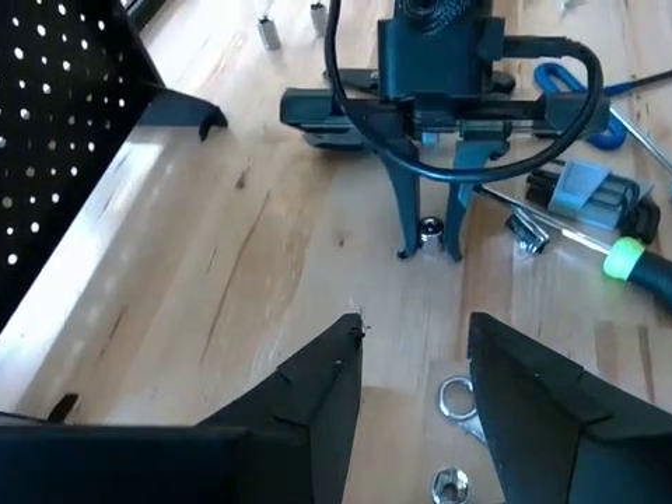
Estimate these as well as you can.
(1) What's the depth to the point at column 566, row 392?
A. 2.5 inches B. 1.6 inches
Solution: A.
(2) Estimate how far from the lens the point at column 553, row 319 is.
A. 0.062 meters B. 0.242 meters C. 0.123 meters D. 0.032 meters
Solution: B.
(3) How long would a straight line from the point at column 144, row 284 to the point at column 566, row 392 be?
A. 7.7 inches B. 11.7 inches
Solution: B.
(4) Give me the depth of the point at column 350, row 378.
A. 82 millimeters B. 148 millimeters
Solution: A.
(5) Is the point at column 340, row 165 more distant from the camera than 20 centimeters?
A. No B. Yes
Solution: B.
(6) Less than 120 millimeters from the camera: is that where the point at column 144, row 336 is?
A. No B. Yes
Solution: A.
